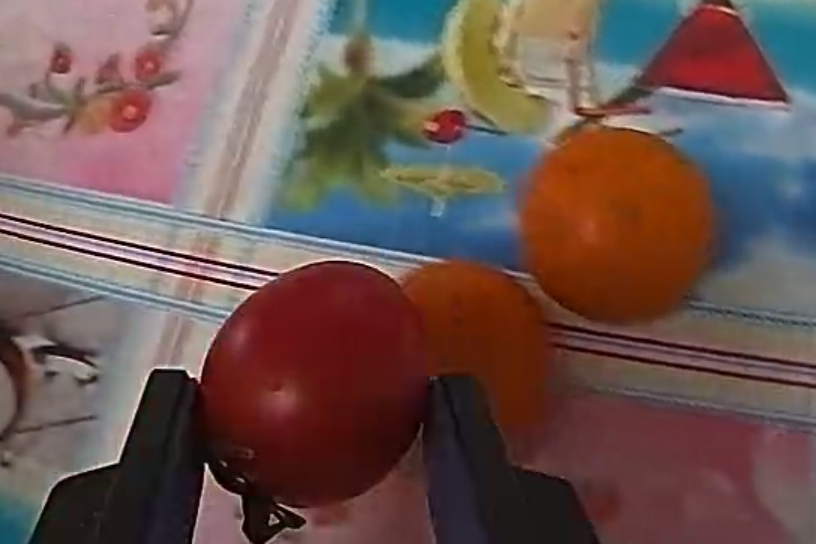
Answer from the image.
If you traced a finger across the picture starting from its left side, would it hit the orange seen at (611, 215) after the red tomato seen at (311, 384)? yes
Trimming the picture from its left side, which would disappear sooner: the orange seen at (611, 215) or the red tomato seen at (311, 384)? the red tomato
